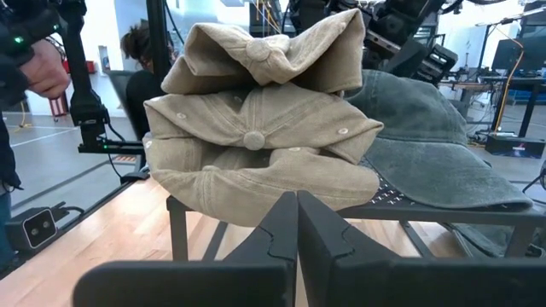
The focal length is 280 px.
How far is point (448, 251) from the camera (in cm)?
38.9
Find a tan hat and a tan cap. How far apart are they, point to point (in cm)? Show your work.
Tan hat: at (203, 71), depth ~ 19.6 cm
Tan cap: at (230, 182), depth ~ 19.0 cm
Gap across the image ~ 8.1 cm
Depth gap = 19.6 - 19.0 = 0.6 cm
Total distance = sqrt(gap across the image**2 + depth gap**2) = sqrt(8.1**2 + 0.6**2) = 8.1 cm
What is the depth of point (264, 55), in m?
0.188
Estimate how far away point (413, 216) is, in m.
0.230
